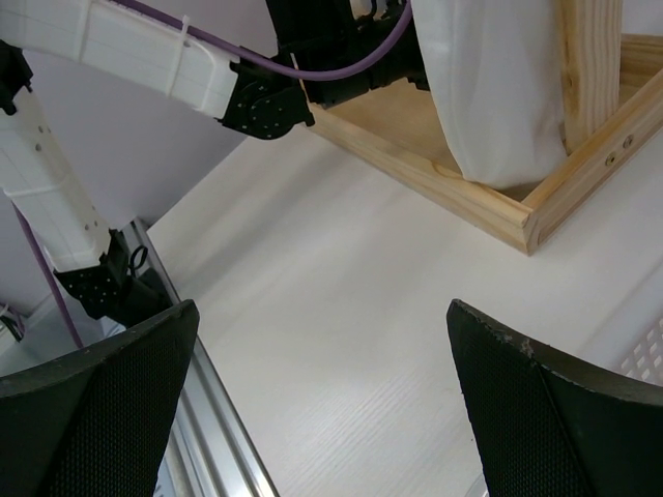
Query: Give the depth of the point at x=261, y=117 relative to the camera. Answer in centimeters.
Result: The depth is 38 centimeters.
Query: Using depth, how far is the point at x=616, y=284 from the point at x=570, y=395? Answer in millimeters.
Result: Best guess: 307 millimeters.
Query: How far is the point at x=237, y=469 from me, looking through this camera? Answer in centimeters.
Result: The depth is 39 centimeters.
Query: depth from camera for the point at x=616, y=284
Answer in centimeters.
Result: About 32 centimeters.
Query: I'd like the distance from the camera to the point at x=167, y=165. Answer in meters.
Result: Depth: 0.81 meters.
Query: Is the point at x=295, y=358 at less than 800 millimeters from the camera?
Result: Yes
